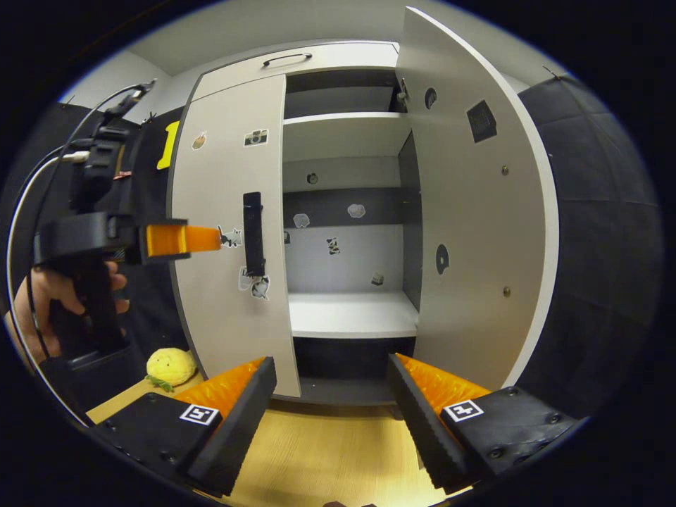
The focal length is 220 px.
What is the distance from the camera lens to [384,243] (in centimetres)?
65.7

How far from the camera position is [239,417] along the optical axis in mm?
56

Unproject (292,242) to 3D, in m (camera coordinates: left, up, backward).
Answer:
(0.144, 0.041, -0.670)

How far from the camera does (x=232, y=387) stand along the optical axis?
8.1 centimetres

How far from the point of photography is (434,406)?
6.3 cm

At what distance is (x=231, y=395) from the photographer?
0.238 ft

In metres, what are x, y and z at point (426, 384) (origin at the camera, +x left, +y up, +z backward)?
(-0.049, -0.078, -0.085)

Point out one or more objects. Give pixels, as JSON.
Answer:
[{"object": "small yellow plush toy", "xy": [171, 366]}, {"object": "white shelves", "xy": [352, 313]}, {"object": "light wooden floor", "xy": [327, 450]}]

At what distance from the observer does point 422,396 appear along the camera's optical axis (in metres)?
0.074

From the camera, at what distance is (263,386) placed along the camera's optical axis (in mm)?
99

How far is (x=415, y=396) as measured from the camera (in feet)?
0.248
